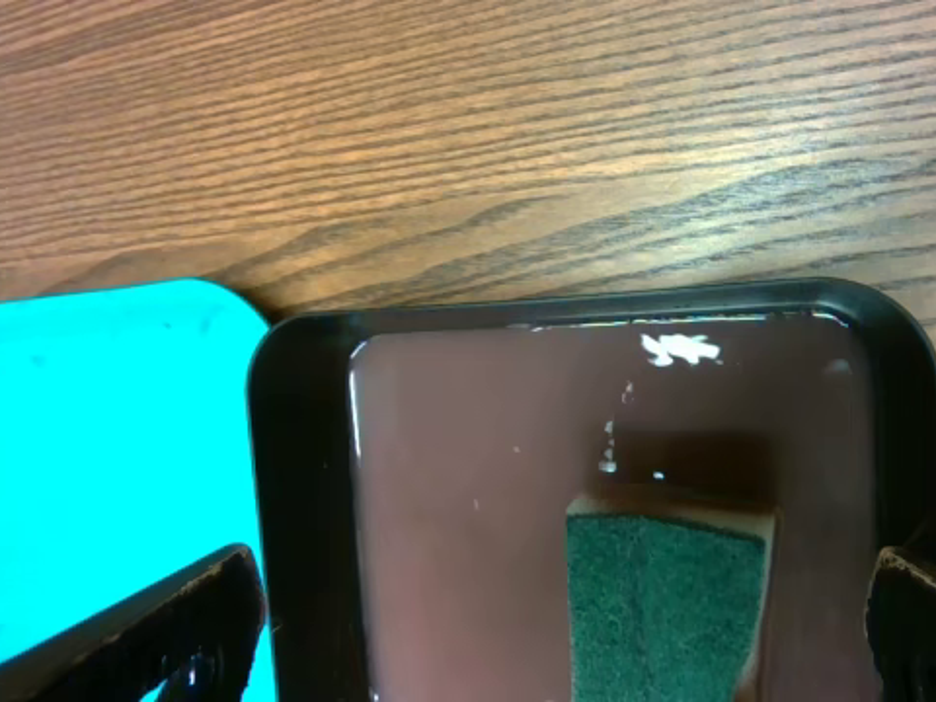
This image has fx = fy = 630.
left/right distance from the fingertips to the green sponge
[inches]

right: 1

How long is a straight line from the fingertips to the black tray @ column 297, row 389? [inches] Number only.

5

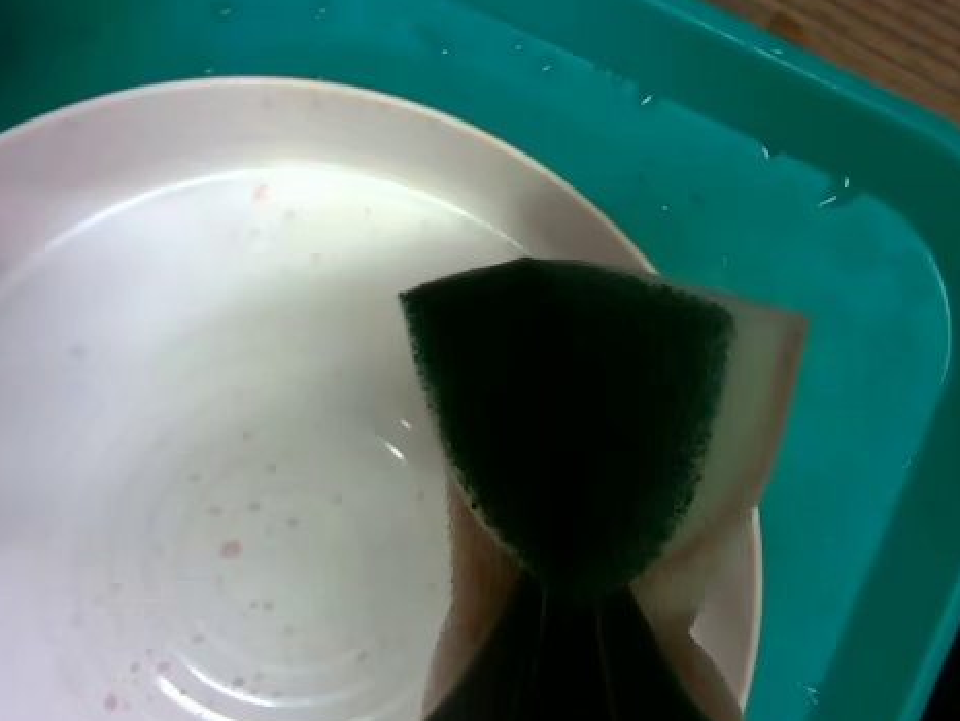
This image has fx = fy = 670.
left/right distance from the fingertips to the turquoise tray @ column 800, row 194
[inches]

right: 2

